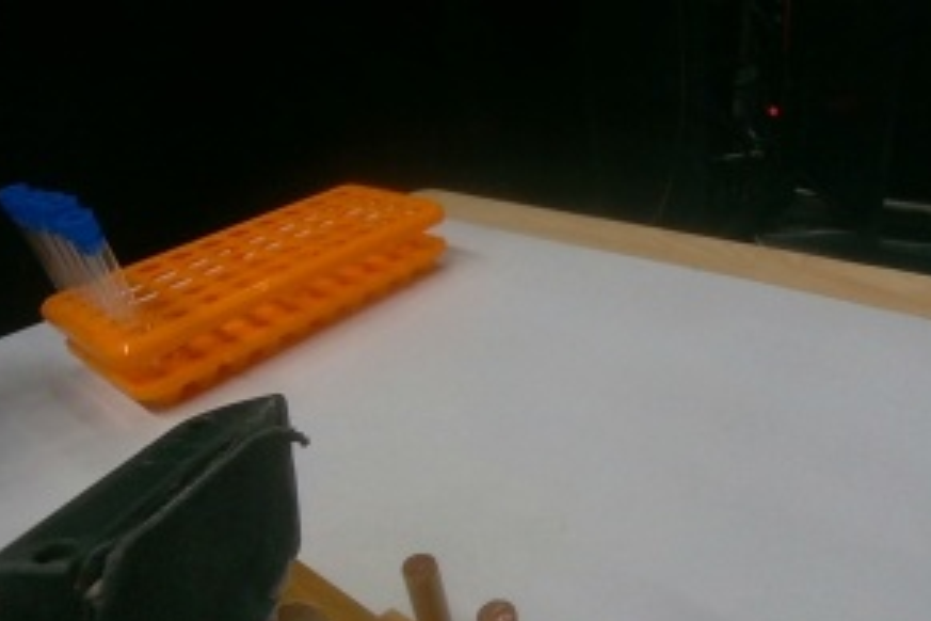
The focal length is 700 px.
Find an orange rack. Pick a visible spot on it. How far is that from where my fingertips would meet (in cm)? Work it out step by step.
Where the fingertips would meet: pixel (616, 423), depth ≈ 11.2 cm
Orange rack: pixel (251, 273), depth ≈ 44.1 cm
Ahead = object depth - fingertip depth = 44.1 - 11.2 = 32.9 cm
Right of the fingertips ≈ -20.6 cm
Down from the fingertips ≈ -7.6 cm
Distance = √(ahead² + right² + down²) = √(32.9² + (-20.6)² + (-7.6)²) = 39.6 cm
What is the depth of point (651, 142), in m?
1.585
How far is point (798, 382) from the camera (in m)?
0.362
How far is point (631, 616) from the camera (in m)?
0.253
